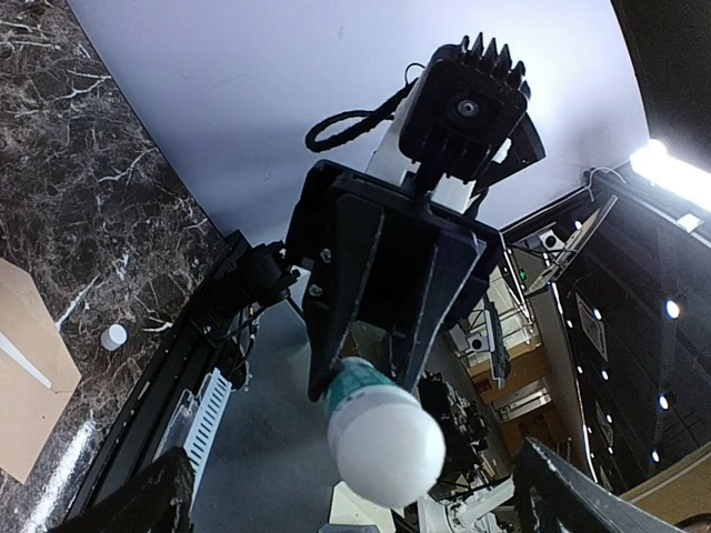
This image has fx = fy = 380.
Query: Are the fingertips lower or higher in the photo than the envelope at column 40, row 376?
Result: The fingertips are lower in the photo.
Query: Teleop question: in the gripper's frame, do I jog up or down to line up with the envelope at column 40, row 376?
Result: The gripper should go down.
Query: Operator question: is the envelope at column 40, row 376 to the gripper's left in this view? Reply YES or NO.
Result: YES
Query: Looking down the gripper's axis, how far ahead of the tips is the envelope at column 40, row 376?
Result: Looks like 13.0cm.
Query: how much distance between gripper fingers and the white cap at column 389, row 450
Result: That's about 3.6cm.
